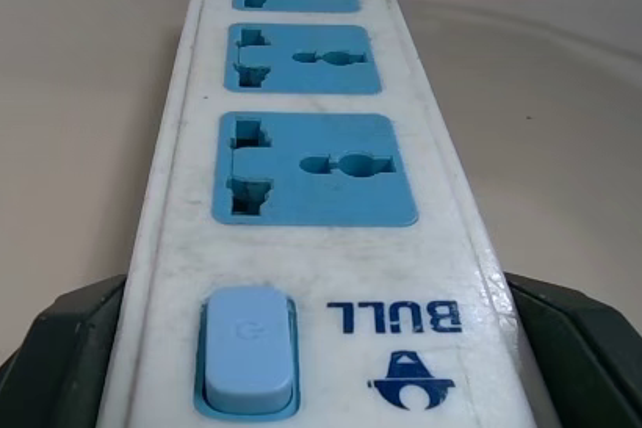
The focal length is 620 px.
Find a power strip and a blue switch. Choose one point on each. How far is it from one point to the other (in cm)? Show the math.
Power strip: at (323, 394), depth: about 7.5 cm
Blue switch: at (246, 378), depth: about 7.2 cm
Gap in the image plane: about 1.0 cm
Depth gap = 7.5 - 7.2 = 0.3 cm
Distance = sqrt(gap in the image plane^2 + depth gap^2) = sqrt(1.0^2 + 0.3^2) = 1.0 cm
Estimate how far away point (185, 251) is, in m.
0.092
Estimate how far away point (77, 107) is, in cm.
16.9
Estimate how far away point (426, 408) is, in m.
0.073
